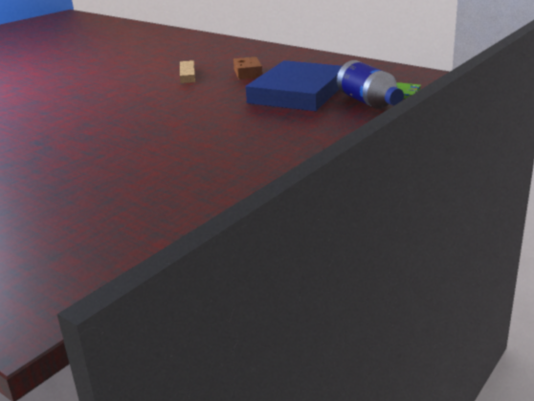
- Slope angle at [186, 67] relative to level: 0°
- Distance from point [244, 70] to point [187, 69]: 11.9 centimeters
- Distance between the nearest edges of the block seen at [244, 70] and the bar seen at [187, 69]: 8.1 centimeters
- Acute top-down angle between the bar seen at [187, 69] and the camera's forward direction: 5°
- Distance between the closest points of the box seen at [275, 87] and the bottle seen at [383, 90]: 1.0 centimeters
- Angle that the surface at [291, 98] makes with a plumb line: 0°
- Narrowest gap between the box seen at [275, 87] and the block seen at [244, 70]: 3.9 centimeters
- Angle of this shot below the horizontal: 29°
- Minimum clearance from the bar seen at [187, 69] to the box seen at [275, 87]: 15.3 centimeters
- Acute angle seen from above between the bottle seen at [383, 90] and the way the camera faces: 26°
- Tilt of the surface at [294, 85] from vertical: 90°
